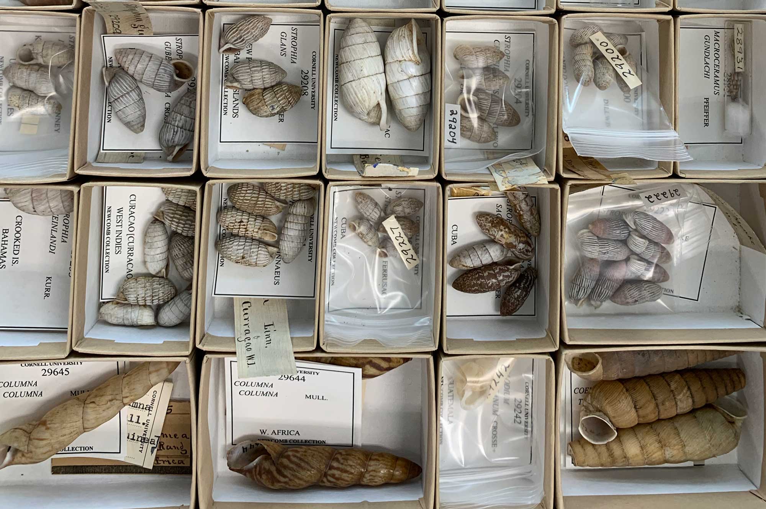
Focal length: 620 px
The shell with curved lip seen at (408, 75), length end to end? Measure in centimeters. Roughly is fine.
Answer: 5 centimeters
Measure the long tapered shell seen at (316, 466) for me, longest side. Measure in centimeters. Roughly is fine.
Answer: 9 centimeters
The small banded shell seen at (41, 200) is how far from the camera? Measure in centimeters. Roughly is fine.
Answer: 27 centimeters
Estimate how far from the lens the long tapered shell seen at (316, 466) is. Measure in centimeters. Roughly is fine.
Answer: 27 centimeters
Can I get the width of the cardboard specimen box seen at (121, 261)? Measure in centimeters. Roughly is fine.
Answer: 5 centimeters
Looking at the yellowed aged tag seen at (262, 338), how wide is it? Measure in centimeters. Roughly is fine.
Answer: 2 centimeters
